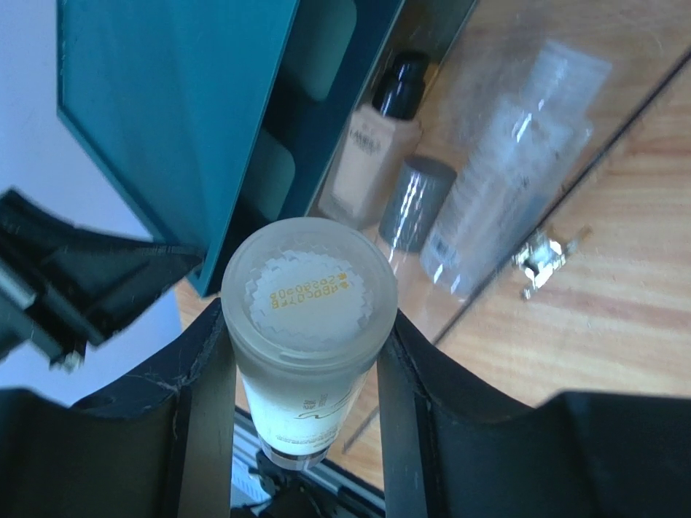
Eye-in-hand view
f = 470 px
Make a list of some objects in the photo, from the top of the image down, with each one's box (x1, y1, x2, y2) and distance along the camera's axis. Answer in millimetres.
teal box: [58, 0, 403, 296]; 266 mm
clear plastic bottle: [421, 41, 612, 297]; 197 mm
small bottle with gray cap: [378, 155, 457, 254]; 246 mm

